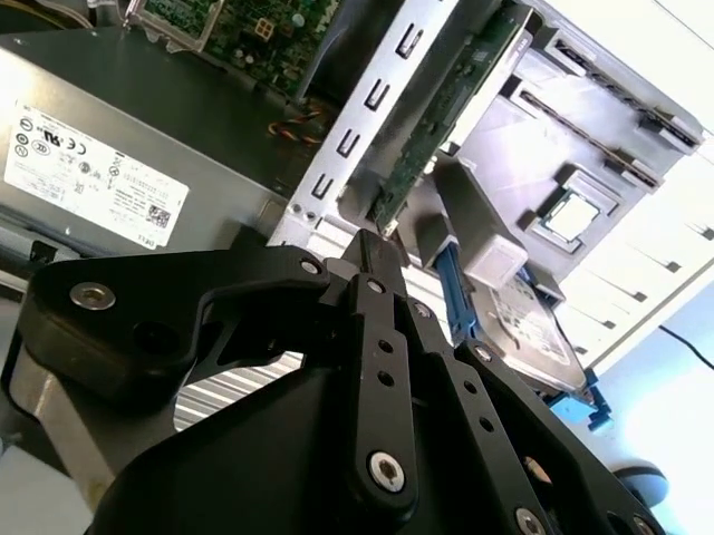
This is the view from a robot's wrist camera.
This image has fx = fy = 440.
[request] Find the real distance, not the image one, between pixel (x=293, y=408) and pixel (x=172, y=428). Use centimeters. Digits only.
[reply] 2
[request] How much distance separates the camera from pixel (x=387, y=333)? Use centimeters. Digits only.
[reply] 10
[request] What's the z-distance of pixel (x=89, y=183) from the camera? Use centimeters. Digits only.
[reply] 21
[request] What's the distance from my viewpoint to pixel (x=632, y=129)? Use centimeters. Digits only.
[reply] 34
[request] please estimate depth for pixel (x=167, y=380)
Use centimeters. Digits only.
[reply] 7
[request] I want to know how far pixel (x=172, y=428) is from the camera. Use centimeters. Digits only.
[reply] 7
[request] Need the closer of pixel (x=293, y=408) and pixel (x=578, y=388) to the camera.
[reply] pixel (x=293, y=408)
